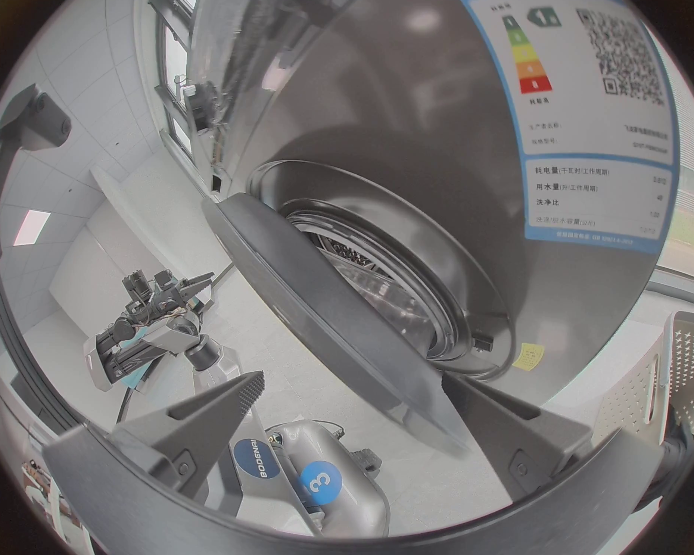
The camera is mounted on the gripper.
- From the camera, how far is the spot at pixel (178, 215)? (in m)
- roughly 2.335 meters
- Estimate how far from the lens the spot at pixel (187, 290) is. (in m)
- roughly 0.346 meters
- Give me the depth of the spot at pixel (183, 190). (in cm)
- roughly 230.2 centimeters
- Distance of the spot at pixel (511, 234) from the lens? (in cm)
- roughly 6.5 centimeters
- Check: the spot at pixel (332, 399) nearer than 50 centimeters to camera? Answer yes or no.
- no
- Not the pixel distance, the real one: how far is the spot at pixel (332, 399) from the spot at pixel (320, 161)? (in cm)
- roughly 80.1 centimeters
